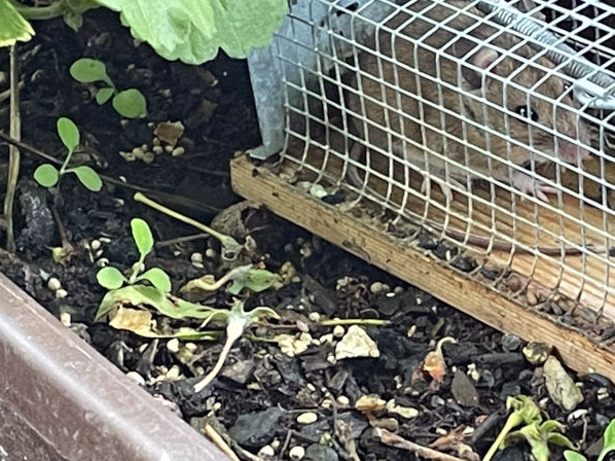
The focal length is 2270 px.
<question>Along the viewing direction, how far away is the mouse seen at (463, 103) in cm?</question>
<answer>70.9 centimeters</answer>
